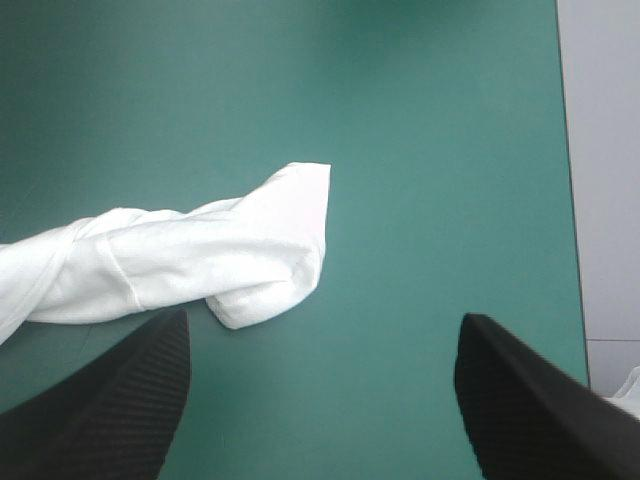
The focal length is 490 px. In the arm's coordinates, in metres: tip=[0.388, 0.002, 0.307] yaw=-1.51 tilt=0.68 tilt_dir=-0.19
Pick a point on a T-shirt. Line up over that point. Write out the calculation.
T-shirt: at (200, 259)
Where the gripper would land: (251, 356)
Error right in the picture ≈ -0.039 m
Error up in the picture ≈ 0.058 m
Picture right, in the arm's axes = (cos(yaw), sin(yaw)) = (cos(-1.51), sin(-1.51)) = (0.061, -0.998)
Picture up, in the arm's axes = (-sin(yaw), cos(yaw)) = (0.998, 0.061)
Move = error right × picture right + error up × picture up = -0.039 × (0.061, -0.998) + 0.058 × (0.998, 0.061) = (0.056, 0.042) m
New position = tip + move = (0.388, 0.002) + (0.056, 0.042) = (0.444, 0.044) m
Length of the move = √(0.056² + 0.042²) = 0.070 m
Lined up before moving (within 0.02 m)? 0.070 ≥ 0.02, so no
